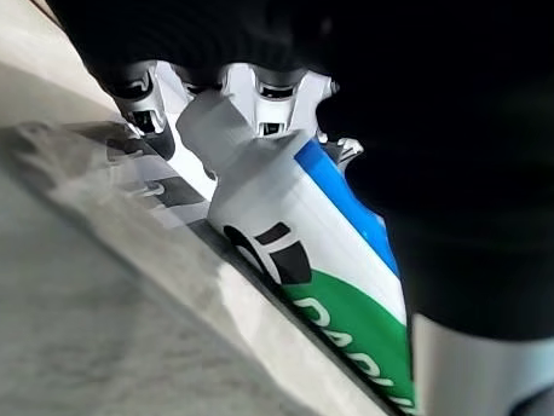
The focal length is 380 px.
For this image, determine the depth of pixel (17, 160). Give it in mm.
101 mm, roughly.
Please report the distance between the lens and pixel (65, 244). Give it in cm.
Roughly 10 cm from the viewpoint.
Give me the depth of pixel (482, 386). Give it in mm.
That's 80 mm.
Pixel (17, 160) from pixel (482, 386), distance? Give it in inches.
It's about 5 in.
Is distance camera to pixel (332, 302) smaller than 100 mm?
nope
